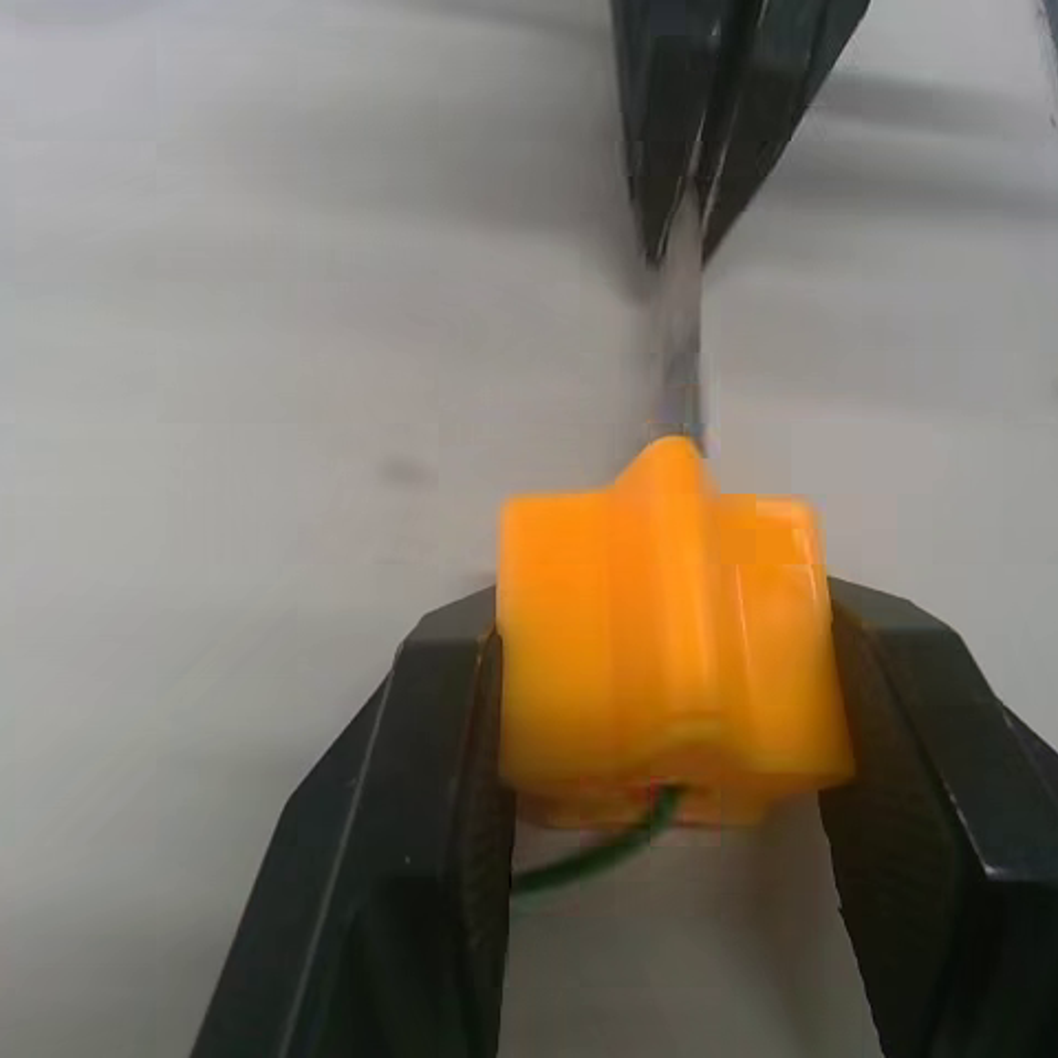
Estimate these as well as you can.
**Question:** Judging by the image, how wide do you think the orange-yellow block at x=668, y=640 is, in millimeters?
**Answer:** I'd put it at 31 mm.

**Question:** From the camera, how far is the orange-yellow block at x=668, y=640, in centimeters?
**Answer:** The depth is 7.4 cm.

